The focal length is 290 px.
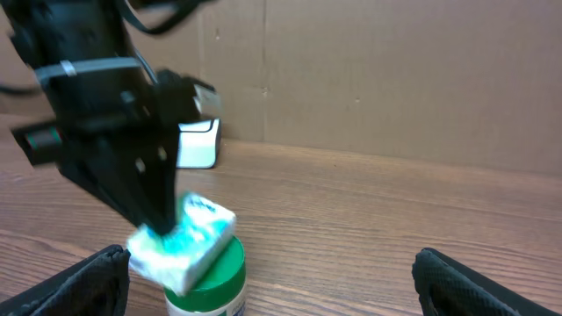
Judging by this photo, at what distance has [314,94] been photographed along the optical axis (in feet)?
1.935

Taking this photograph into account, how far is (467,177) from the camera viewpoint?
538 millimetres

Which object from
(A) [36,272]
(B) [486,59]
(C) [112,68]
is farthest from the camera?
(B) [486,59]

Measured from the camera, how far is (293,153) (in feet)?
1.997

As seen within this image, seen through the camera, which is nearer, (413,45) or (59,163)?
(59,163)

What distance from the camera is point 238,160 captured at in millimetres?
570

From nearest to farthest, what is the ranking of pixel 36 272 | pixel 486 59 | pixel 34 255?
pixel 36 272 → pixel 34 255 → pixel 486 59

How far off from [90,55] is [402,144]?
0.571m

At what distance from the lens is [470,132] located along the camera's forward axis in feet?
1.831

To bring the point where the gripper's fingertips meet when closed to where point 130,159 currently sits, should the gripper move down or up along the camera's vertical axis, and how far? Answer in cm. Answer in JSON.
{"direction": "up", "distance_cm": 3.3}

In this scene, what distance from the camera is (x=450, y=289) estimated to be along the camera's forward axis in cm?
7.6

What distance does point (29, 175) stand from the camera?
489 mm

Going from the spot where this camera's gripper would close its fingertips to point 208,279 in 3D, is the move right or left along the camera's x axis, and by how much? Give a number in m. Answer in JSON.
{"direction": "left", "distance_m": 0.050}

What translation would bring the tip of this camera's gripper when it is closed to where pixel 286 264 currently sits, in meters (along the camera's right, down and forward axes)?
(0.010, 0.091, 0.236)

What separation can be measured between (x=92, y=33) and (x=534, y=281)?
0.475m

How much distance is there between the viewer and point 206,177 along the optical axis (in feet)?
1.654

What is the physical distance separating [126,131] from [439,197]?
480 mm

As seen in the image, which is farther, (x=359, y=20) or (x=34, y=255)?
(x=359, y=20)

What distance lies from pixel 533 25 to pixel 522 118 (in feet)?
0.535

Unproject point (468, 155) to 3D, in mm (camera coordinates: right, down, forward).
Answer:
(388, -2, 577)

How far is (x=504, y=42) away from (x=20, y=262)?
770 millimetres

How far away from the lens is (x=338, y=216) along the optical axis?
41.7 centimetres

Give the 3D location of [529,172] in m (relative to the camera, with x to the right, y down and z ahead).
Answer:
(0.501, 0.031, 0.564)

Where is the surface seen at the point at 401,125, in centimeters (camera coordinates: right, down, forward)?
(25.1, -6.5, 57.9)

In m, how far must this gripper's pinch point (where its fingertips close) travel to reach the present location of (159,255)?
0.130

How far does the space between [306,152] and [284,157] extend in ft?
0.183
